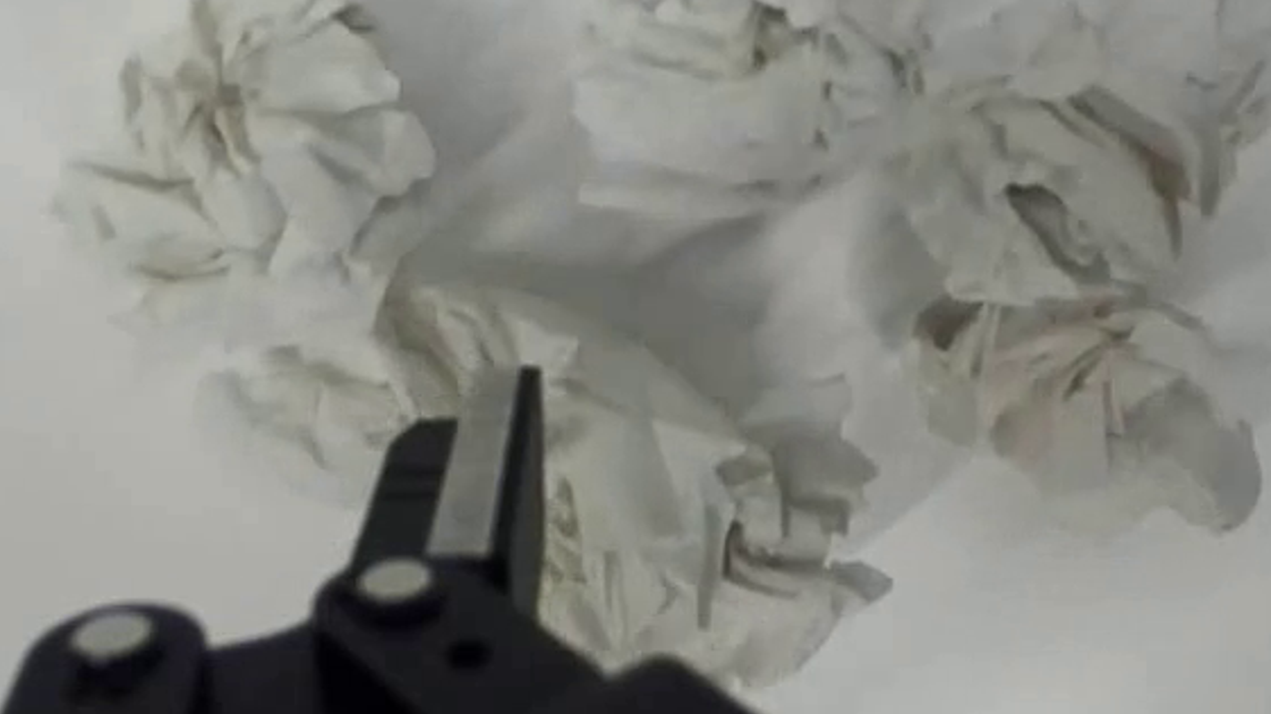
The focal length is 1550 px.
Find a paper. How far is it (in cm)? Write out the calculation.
Position in the image: (248, 207)
Edges: (145, 47), (375, 303)
Apparent size = sqrt((375 - 145)**2 + (303 - 47)**2) = 344 px
Real size ~ 4.2 cm
Distance from the camera = focal length * real size / apparent size = 1550 * 4.2 / 344 = 18.9 cm
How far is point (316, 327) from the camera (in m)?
0.198
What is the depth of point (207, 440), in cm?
23.9
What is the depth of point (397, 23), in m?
0.208
